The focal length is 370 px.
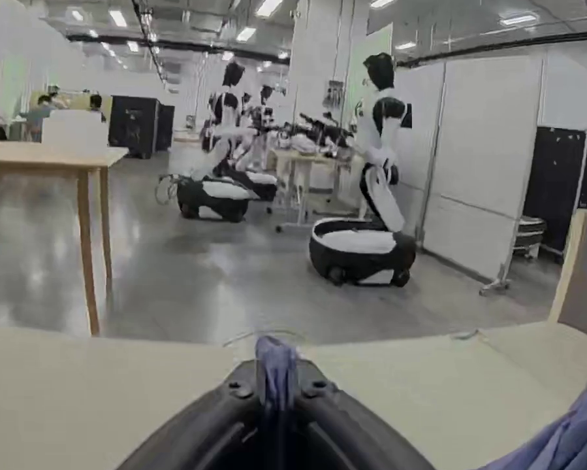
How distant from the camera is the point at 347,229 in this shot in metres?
2.558

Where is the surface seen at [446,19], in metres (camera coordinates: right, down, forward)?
(3.677, -4.973, 7.277)

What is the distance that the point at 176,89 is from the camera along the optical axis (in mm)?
7264

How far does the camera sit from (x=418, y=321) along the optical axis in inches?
79.76

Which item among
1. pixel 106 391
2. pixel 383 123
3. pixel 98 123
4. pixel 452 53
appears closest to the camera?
pixel 106 391

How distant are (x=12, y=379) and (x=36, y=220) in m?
3.014

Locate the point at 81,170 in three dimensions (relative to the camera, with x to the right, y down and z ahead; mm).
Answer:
(-789, -228, 1223)

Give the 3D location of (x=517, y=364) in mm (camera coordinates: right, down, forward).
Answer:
(556, 330, 788)

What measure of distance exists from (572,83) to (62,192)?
328.79 inches

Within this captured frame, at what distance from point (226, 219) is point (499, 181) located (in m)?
2.434

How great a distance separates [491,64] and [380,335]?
2.268 meters

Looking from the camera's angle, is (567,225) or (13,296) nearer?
(13,296)

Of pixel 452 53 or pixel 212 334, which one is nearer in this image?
pixel 212 334

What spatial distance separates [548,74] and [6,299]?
836.8 centimetres

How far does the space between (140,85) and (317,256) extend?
20.765 feet

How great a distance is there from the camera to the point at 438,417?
607 millimetres

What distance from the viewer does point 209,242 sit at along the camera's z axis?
2.961 meters

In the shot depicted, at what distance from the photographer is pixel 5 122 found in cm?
467.2

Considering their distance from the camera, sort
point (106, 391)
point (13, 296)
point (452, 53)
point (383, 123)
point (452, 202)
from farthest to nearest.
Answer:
point (452, 53), point (452, 202), point (383, 123), point (13, 296), point (106, 391)

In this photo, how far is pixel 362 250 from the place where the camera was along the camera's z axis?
90.67 inches

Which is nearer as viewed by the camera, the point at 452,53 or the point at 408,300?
the point at 408,300

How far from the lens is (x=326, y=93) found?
546.0 centimetres

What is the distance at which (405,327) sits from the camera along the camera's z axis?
1942mm
